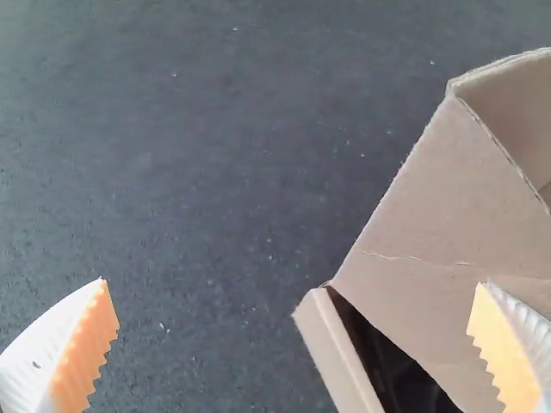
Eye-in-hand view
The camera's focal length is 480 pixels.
real distance point column 288, row 311 to point column 81, row 171: 168 mm
point column 172, row 89 depth from viewpoint: 319 mm
point column 213, row 95 observed depth: 319 mm
point column 81, row 268 or point column 47, row 371 farther away: Point column 81, row 268
point column 288, row 311 distance from lens: 272 mm
depth of point column 356, row 174: 304 mm
point column 47, row 371 distance from point column 81, row 268: 201 mm
